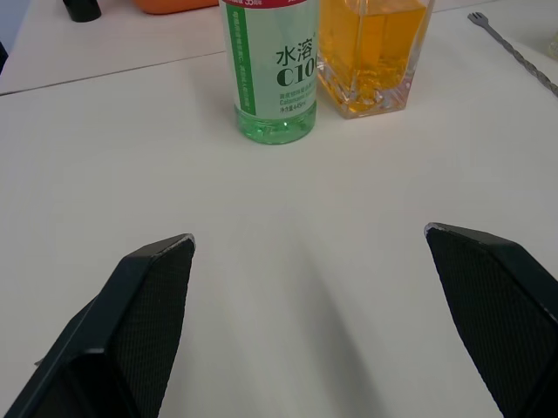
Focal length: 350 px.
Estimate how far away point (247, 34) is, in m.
0.19
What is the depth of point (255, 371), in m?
0.15
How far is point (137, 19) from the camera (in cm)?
41.7
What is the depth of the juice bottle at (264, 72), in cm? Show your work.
Actual size ≈ 5.3 cm
Edges: (233, 72), (316, 72)
Size in the image = 316 − 233 = 83 px
Distance from the camera = focal length × actual size / size in the image = 350 × 5.3 / 83 = 22.3 cm
